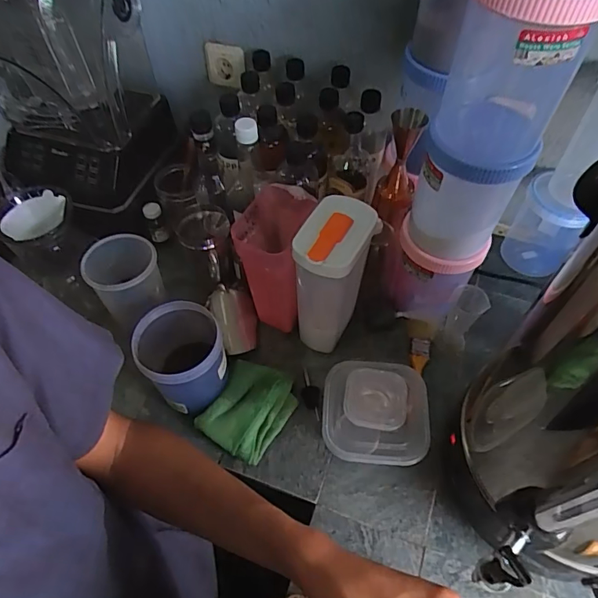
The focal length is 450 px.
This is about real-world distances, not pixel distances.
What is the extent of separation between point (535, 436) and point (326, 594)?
0.994ft

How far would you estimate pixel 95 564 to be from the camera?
1.177ft

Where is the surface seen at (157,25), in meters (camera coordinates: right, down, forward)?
(-0.262, -0.508, 0.840)

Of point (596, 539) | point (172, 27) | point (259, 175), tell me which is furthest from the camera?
point (172, 27)

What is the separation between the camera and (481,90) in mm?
612

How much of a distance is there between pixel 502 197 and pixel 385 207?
0.21 meters

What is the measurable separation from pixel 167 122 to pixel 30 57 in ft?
0.73

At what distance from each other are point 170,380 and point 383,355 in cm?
34.1

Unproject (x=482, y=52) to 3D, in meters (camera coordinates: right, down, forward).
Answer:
(0.216, -0.290, 0.532)

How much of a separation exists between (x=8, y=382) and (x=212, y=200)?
0.52 meters

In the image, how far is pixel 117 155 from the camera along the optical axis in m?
0.74

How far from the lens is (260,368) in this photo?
70.6 centimetres

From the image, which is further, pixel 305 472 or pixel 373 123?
pixel 373 123

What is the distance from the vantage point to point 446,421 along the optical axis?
67.6 centimetres

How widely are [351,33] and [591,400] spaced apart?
2.567 ft

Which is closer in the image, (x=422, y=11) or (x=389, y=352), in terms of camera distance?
(x=422, y=11)

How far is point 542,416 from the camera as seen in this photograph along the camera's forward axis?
18.14 inches

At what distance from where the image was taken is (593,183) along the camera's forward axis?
33.0 centimetres

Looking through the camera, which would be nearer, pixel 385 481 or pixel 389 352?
pixel 385 481

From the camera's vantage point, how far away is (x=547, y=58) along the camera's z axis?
0.40 m

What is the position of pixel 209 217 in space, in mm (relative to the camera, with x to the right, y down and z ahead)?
(-144, -132, 727)

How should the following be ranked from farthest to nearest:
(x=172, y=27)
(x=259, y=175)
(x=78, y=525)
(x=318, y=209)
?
1. (x=172, y=27)
2. (x=259, y=175)
3. (x=318, y=209)
4. (x=78, y=525)

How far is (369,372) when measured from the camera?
61.4 centimetres
